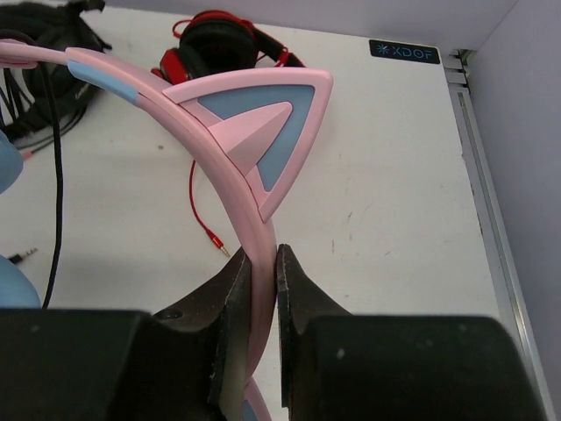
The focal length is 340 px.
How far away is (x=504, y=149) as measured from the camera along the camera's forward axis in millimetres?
467

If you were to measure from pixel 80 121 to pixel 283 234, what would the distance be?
272 mm

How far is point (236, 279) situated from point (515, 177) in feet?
1.557

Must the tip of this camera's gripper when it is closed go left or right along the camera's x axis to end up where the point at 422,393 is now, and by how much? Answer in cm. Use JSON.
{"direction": "right", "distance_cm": 1.9}

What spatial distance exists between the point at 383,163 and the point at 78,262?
36.2 cm

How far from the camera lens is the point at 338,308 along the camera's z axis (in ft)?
0.275

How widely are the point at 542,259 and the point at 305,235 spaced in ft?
0.942

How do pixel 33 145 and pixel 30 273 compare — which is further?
pixel 33 145

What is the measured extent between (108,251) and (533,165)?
50.6cm

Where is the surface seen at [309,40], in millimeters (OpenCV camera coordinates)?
(42, -253, 494)

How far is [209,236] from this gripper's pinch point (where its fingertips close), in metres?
0.226

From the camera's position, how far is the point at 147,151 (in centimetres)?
39.5

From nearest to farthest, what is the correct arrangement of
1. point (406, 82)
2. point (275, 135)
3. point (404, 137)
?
point (275, 135), point (404, 137), point (406, 82)

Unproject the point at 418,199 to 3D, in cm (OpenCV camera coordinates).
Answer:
(16.8, -2.0, 41.8)

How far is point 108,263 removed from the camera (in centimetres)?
34.4

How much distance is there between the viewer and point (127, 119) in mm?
406

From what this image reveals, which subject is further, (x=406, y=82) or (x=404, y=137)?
(x=406, y=82)

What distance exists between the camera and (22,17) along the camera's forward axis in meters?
0.355

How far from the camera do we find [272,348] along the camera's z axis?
33.5cm

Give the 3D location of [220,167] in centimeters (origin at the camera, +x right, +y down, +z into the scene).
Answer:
(-1.9, -1.5, 10.9)

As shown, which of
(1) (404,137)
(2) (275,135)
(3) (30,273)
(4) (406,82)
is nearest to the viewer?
(2) (275,135)

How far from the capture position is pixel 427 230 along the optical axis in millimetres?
405

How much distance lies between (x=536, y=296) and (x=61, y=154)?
1.886ft

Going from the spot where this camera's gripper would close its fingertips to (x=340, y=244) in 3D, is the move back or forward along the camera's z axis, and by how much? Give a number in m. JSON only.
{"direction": "forward", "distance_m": 0.234}

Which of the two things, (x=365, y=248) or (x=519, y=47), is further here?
(x=519, y=47)

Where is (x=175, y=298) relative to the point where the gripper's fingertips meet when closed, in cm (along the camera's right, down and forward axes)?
(-9.8, 6.6, 19.1)

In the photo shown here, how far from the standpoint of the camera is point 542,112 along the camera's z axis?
41.6 centimetres
